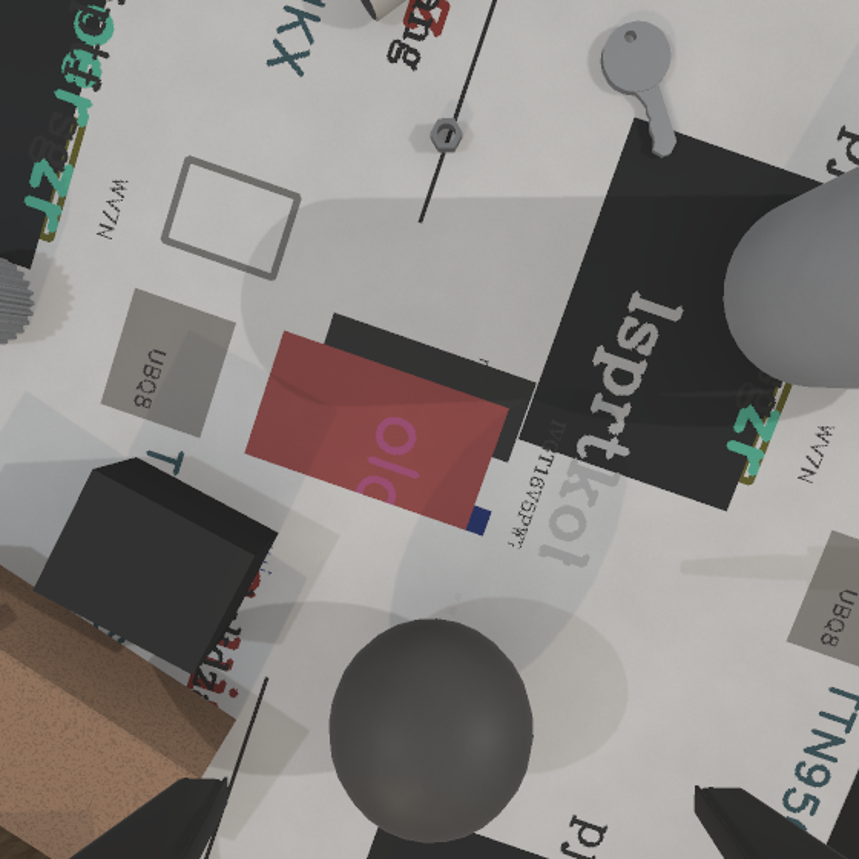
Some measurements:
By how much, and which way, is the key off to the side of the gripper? Right 6.6 cm
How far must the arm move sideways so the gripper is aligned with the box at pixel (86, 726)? Left 11.4 cm
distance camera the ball 18.4 cm
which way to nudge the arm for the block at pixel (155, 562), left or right Left
